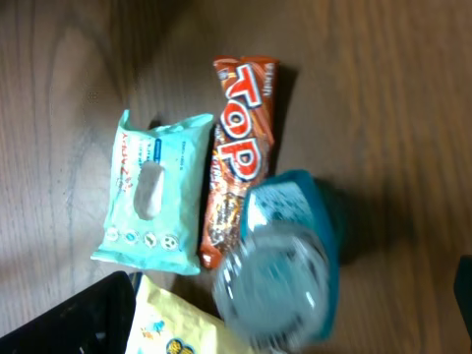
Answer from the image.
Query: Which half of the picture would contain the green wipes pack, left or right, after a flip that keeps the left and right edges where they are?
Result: left
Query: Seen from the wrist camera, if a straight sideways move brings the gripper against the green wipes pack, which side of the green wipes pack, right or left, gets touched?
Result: right
